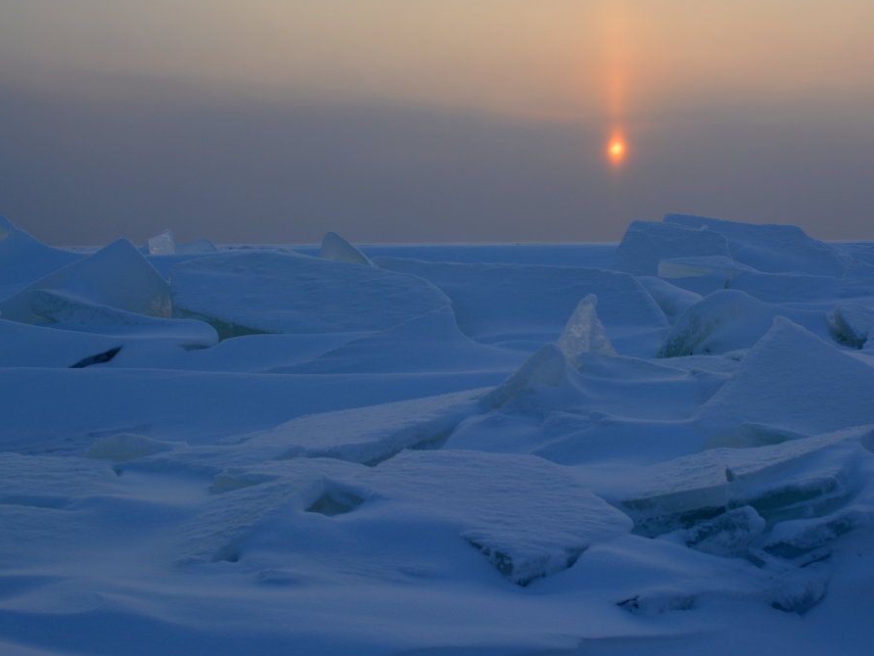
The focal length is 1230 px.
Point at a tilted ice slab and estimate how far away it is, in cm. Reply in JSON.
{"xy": [429, 490], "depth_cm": 379.2}
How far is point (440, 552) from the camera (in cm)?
353.2
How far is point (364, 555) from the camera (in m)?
3.518
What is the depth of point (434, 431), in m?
4.444
